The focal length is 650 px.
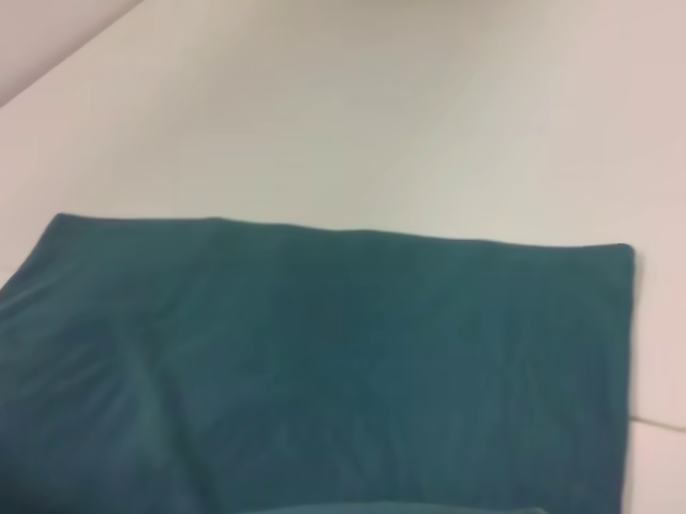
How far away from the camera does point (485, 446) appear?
38.2 centimetres

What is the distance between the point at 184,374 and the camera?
18.82 inches

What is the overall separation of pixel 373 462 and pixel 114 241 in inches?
14.05

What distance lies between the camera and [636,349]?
1.356 ft

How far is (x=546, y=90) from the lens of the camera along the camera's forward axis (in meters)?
0.642

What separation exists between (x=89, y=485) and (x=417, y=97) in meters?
0.473

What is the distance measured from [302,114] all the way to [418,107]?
128mm

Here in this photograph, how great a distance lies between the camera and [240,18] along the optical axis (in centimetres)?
91.7

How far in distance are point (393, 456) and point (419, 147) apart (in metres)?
0.325

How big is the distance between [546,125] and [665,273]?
0.204 meters

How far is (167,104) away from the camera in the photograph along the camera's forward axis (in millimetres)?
807

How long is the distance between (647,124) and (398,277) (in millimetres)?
271

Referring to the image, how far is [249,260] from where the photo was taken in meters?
0.550

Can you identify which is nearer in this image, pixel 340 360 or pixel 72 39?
pixel 340 360

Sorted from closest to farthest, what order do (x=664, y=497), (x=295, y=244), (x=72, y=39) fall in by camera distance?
(x=664, y=497)
(x=295, y=244)
(x=72, y=39)

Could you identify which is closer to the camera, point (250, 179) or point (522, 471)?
point (522, 471)

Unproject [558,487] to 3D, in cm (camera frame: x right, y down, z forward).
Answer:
(11.3, 12.4, 35.4)

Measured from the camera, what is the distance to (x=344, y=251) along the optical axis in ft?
1.744

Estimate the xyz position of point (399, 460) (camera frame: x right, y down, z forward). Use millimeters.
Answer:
(29, 120, 385)

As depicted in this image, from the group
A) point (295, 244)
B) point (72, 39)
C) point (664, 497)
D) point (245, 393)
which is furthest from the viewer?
point (72, 39)

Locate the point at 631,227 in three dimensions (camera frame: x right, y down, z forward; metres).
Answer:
(0.211, -0.023, 0.490)

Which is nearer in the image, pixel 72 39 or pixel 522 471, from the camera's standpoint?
pixel 522 471

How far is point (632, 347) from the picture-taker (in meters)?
0.415
